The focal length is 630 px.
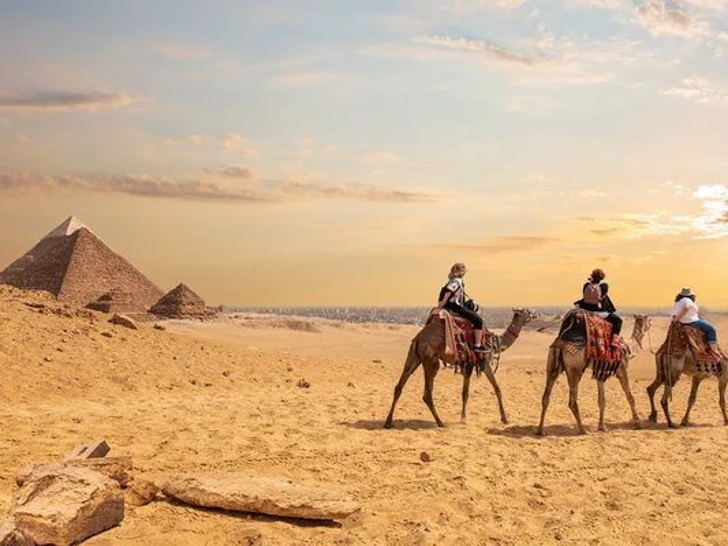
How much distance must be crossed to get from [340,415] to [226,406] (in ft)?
7.18

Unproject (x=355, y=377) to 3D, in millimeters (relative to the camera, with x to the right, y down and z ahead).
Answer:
(-235, 2982, 17904)

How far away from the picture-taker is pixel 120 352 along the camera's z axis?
51.0ft

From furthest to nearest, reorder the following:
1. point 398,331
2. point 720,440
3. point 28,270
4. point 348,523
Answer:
point 398,331
point 28,270
point 720,440
point 348,523

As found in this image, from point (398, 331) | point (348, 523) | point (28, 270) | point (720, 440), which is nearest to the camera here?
point (348, 523)

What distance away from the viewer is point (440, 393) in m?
13.8

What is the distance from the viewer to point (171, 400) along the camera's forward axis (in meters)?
11.8

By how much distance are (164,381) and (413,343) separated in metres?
6.78

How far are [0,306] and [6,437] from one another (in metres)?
10.1

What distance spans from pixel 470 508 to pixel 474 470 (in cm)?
105

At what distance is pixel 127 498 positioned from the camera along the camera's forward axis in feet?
18.0

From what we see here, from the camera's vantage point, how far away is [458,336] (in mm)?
9396

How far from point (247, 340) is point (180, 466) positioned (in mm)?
35743

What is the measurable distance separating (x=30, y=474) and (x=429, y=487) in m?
3.77

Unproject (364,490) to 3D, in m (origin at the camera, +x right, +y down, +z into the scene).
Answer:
(0.00, 2.21, 6.38)

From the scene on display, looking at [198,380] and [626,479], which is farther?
[198,380]

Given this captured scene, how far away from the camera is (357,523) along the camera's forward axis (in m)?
5.53

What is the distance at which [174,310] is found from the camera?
151 feet

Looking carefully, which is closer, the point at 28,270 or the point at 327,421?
the point at 327,421

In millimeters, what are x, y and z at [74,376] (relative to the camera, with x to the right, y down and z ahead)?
(-5920, 2111, 12760)

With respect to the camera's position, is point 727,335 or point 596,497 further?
point 727,335

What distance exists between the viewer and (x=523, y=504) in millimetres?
6328

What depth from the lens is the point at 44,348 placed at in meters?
14.0
